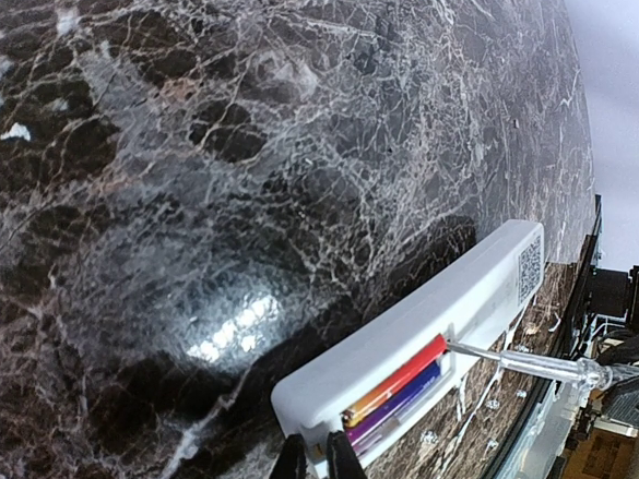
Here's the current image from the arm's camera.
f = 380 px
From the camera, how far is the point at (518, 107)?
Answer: 20.9 cm
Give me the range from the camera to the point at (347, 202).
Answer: 11.2 cm
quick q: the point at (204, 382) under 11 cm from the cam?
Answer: yes
